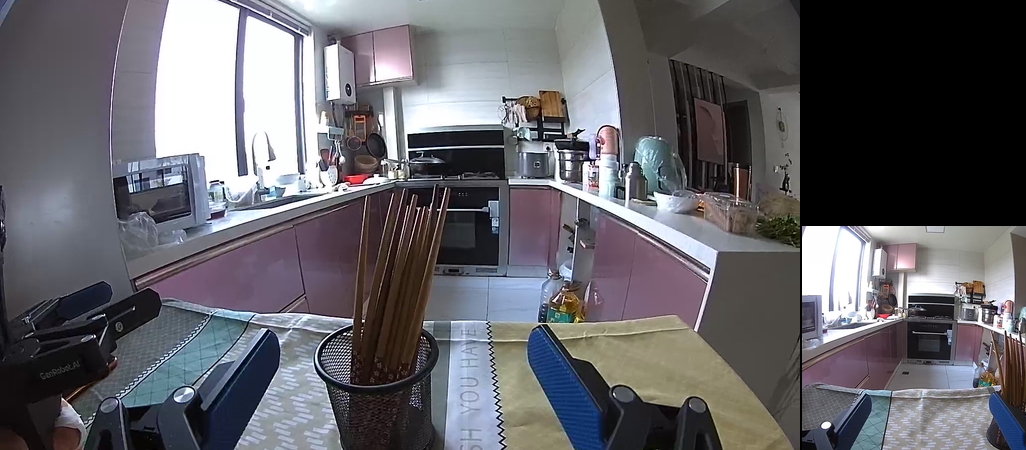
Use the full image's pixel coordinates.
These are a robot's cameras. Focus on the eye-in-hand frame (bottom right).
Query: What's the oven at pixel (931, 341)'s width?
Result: 82.5 cm
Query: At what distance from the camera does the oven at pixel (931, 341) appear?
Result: 248.7 cm
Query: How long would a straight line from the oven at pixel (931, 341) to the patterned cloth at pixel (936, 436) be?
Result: 226.0 cm
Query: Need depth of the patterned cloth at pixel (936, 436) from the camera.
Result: 25.4 cm
